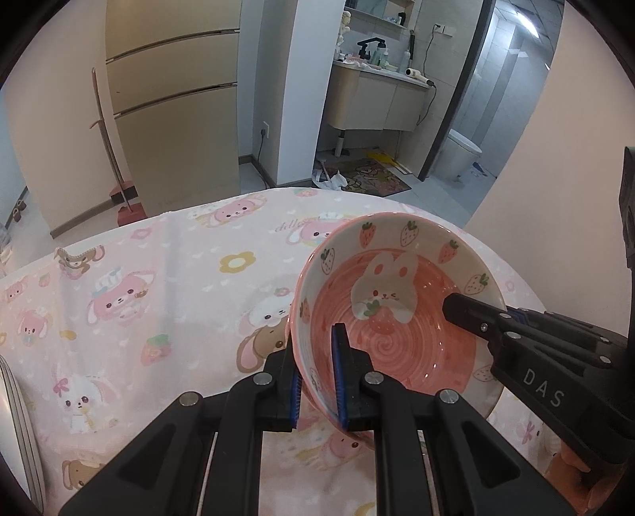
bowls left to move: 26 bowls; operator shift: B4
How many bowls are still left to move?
There are 26 bowls left to move.

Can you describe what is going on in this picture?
Black gripper jaws are at a pink and white bowl over a table with a cartoon-print cloth, with a fridge and a washroom area in the background.

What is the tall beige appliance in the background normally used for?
Keeping food cold

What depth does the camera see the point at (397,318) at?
About 15.4 centimeters.

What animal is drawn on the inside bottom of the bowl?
A white rabbit

